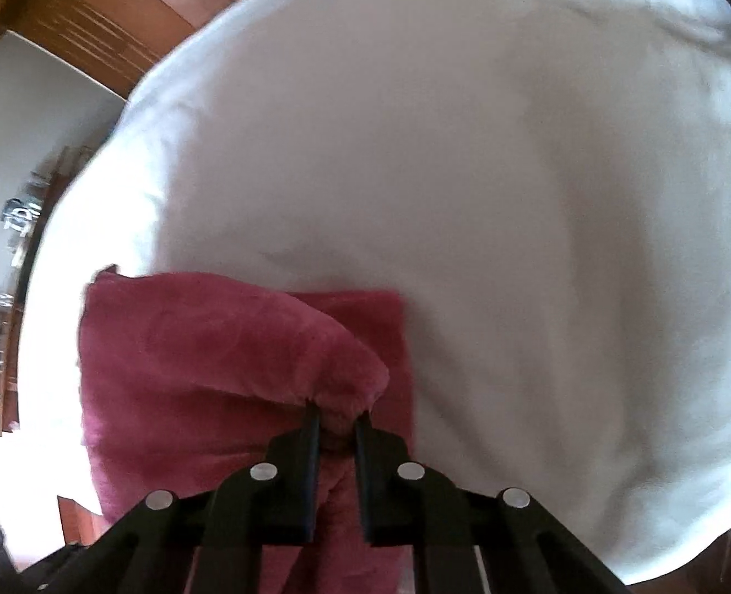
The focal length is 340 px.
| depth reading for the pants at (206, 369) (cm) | 13 |
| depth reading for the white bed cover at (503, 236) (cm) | 18 |
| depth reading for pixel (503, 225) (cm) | 18 |
